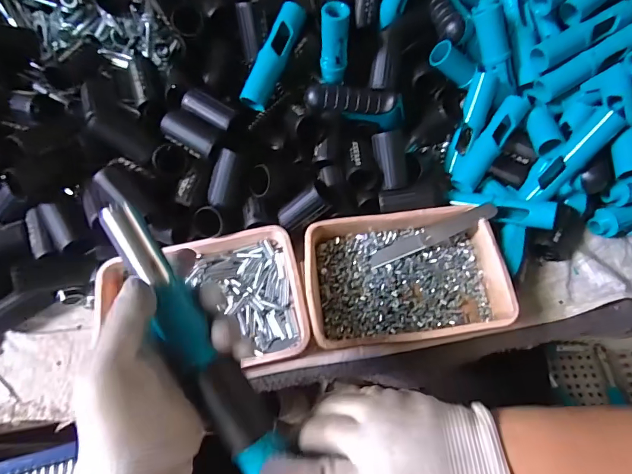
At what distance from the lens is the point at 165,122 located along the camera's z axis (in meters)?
0.40

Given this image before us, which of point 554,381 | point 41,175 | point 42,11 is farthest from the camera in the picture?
point 554,381

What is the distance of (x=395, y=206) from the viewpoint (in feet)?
1.42

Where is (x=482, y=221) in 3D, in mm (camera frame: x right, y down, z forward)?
(184, -17, 423)

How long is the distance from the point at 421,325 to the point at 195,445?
24.5cm

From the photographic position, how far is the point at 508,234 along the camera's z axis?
16.83 inches

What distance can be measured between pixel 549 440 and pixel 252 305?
281 mm

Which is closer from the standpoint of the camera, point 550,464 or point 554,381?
point 550,464

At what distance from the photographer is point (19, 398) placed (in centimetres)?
39.1

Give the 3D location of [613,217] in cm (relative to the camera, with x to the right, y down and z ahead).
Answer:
(33.8, -2.2, 43.2)

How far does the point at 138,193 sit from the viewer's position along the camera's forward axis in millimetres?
396

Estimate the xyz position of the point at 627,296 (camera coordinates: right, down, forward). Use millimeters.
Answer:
(334, 64, 409)

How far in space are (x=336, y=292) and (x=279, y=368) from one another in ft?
0.32

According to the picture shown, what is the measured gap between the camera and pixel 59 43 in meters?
0.48

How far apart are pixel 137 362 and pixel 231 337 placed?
5.6 centimetres

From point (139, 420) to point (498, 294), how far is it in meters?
0.34

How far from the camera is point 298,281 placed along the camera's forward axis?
0.40 m

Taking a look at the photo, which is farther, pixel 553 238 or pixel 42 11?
pixel 42 11

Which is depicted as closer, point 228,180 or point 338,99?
point 228,180

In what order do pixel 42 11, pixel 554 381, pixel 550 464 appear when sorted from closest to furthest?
pixel 550 464, pixel 42 11, pixel 554 381

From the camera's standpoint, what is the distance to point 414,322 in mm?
405

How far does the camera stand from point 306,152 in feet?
1.52

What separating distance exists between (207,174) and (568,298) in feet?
1.37
